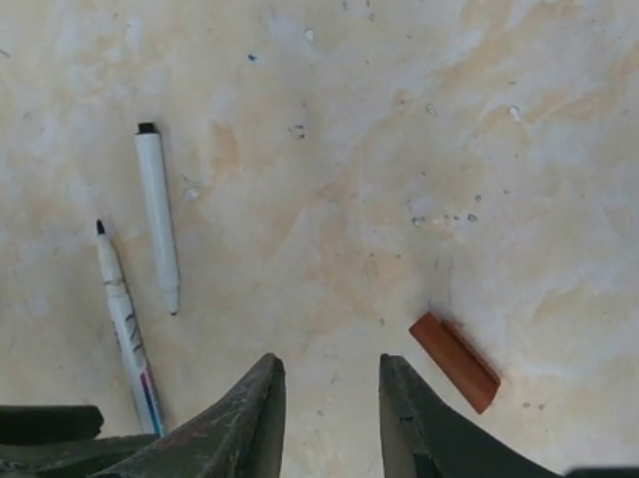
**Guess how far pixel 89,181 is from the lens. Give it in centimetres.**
28.8 centimetres from the camera.

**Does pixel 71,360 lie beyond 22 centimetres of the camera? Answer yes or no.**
Yes.

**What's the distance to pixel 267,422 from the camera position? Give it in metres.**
Maybe 0.114 metres.

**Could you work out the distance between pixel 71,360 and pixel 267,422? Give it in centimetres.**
I get 22.4 centimetres.

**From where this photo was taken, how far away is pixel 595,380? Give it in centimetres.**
20.9 centimetres, roughly.

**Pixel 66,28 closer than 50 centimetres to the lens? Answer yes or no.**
Yes.

